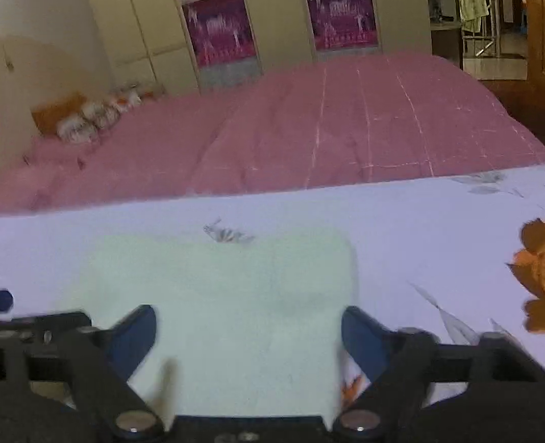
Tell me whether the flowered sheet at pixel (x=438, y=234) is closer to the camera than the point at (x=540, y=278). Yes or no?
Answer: No
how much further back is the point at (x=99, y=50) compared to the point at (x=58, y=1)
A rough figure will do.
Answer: Approximately 45 centimeters
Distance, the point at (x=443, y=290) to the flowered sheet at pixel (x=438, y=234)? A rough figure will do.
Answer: Approximately 6 centimeters
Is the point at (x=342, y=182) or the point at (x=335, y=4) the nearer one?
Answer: The point at (x=342, y=182)
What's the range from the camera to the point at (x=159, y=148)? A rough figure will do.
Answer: Approximately 137 centimeters
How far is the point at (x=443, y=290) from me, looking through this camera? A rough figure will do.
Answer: Approximately 22 centimeters
